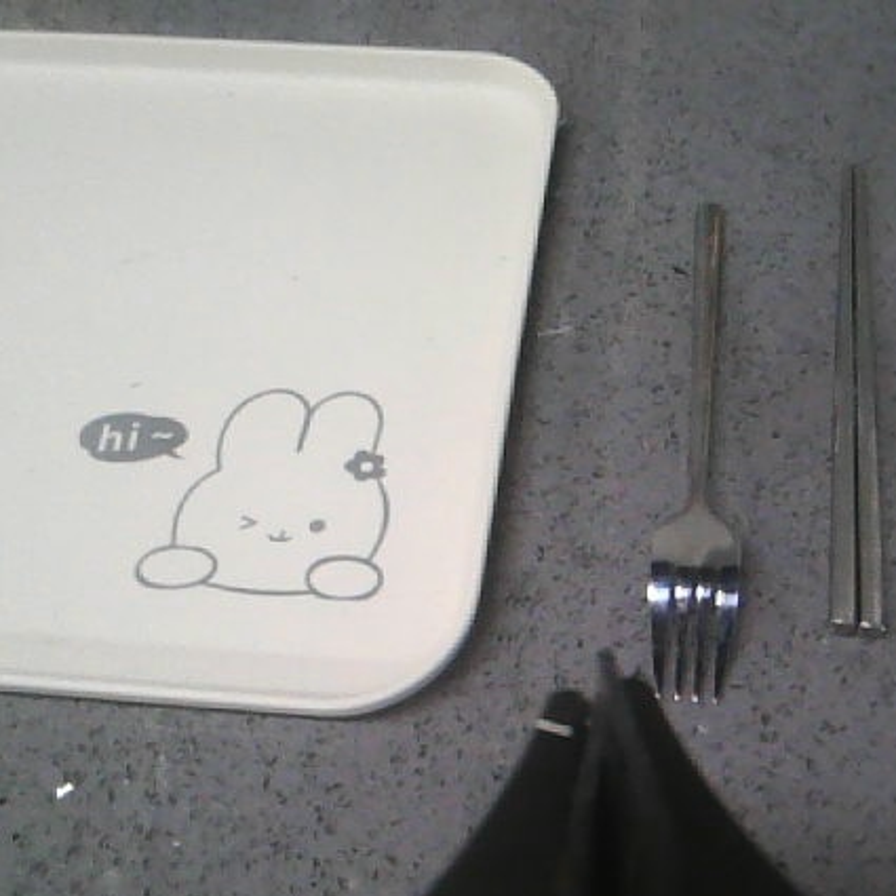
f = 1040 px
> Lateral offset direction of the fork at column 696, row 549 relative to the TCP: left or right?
right
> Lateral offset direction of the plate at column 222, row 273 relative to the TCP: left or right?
left
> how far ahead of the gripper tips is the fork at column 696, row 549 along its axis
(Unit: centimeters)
around 16.2 cm
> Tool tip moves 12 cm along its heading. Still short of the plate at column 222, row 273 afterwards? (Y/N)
Y
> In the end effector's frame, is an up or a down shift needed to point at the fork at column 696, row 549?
down
